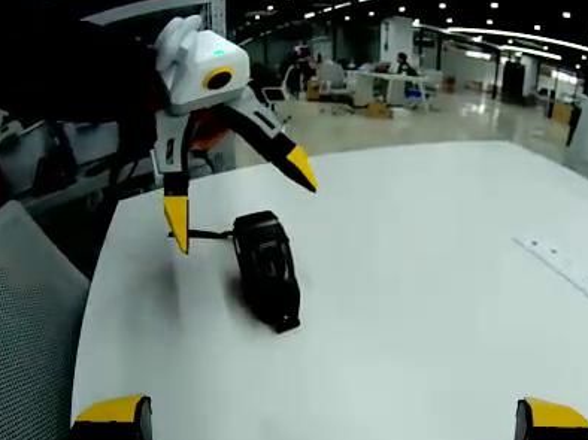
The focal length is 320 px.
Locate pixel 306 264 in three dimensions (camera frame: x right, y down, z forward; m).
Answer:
(0.014, 0.052, 0.361)

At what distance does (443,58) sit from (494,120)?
68.52 inches

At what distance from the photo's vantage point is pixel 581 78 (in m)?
3.237

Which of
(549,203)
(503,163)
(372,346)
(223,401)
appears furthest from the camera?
(503,163)

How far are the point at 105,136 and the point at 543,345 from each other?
1409 mm

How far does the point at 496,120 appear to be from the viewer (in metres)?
3.892

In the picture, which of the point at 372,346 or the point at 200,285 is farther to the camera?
the point at 200,285

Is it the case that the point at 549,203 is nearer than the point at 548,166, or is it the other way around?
the point at 549,203

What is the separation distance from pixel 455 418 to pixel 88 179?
120.5cm

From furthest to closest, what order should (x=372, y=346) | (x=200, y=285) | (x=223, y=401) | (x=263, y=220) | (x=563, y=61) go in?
(x=563, y=61) > (x=200, y=285) > (x=263, y=220) > (x=372, y=346) > (x=223, y=401)

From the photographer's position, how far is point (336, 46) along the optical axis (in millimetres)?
4979

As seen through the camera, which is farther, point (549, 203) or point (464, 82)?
point (464, 82)

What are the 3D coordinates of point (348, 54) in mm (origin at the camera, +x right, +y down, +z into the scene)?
(890, -3016, 5110)

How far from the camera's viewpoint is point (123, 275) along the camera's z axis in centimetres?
36.9

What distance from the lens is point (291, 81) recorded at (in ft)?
15.161

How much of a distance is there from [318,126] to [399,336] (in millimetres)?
3516

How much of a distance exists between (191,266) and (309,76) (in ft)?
15.889

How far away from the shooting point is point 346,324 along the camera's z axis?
0.277 meters

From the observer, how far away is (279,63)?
4884 millimetres

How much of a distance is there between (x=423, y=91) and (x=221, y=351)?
15.335 feet

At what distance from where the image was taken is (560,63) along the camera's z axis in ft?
11.723

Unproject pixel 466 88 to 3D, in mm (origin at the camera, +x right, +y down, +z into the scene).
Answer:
(3015, -2468, 4768)

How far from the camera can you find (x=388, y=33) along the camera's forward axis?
480.4cm
